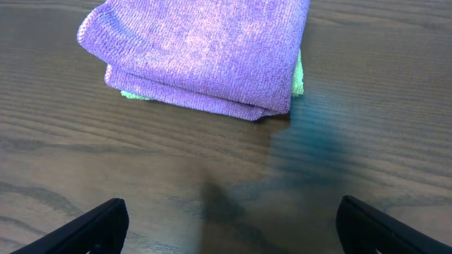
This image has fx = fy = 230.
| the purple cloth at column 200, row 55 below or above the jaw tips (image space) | Above |
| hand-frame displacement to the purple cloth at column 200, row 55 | Left: 0.017 metres; up: 0.049 metres; forward: 0.085 metres |
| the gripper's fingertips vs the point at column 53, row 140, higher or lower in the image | Lower |
